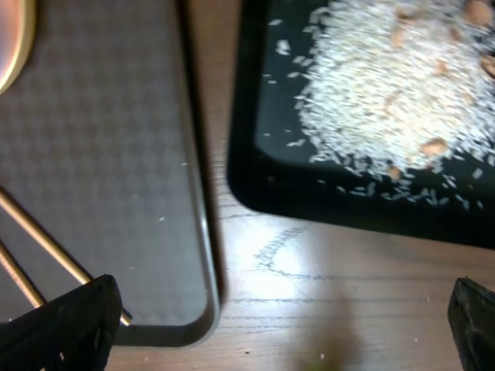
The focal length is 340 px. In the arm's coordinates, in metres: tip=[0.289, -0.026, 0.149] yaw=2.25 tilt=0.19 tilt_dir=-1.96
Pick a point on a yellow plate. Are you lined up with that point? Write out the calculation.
Yellow plate: at (21, 15)
Where the gripper would land: (301, 174)
Offset right in the image ≈ -0.184 m
Offset up in the image ≈ 0.108 m
Image right, in the arm's axes = (cos(yaw), sin(yaw)) = (cos(2.25), sin(2.25)) = (-0.628, 0.778)
Image up, in the arm's axes = (-sin(yaw), cos(yaw)) = (-0.778, -0.628)
Move = offset right · image right + offset up · image up = -0.184 · (-0.628, 0.778) + 0.108 · (-0.778, -0.628) = (0.032, -0.211) m
New position = tip + move = (0.289, -0.026) + (0.032, -0.211) = (0.321, -0.237) m
Length of the move = √(0.032² + (-0.211)²) = 0.213 m
Lined up (within 0.02 m)? 0.213 ≥ 0.02, so no
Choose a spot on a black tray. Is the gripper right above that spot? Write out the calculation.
Black tray: at (282, 186)
Where the gripper would land: (301, 174)
Offset right in the image ≈ -0.015 m
Offset up in the image ≈ -0.009 m
Image right, in the arm's axes = (cos(yaw), sin(yaw)) = (cos(2.25), sin(2.25)) = (-0.628, 0.778)
Image up, in the arm's axes = (-sin(yaw), cos(yaw)) = (-0.778, -0.628)
Move = offset right · image right + offset up · image up = -0.015 · (-0.628, 0.778) + (-0.009) · (-0.778, -0.628) = (0.016, -0.006) m
New position = tip + move = (0.289, -0.026) + (0.016, -0.006) = (0.305, -0.032) m
Length of the move = √(0.016² + (-0.006)²) = 0.017 m
Lined up (within 0.02 m)? 0.017 < 0.02, so yes
